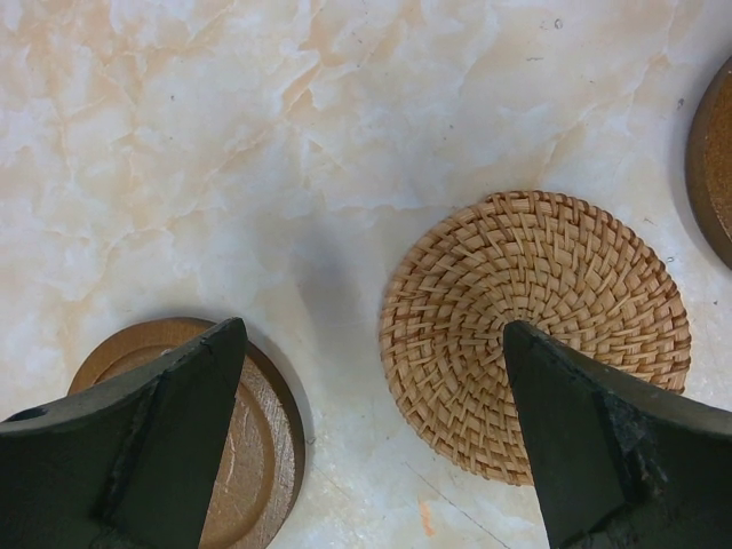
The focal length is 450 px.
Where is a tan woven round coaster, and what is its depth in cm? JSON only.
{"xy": [547, 260], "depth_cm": 15.9}
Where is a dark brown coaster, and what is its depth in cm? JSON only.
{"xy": [263, 460], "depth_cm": 18.0}
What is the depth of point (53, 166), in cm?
20.4
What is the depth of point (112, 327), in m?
0.20
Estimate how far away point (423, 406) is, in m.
0.17
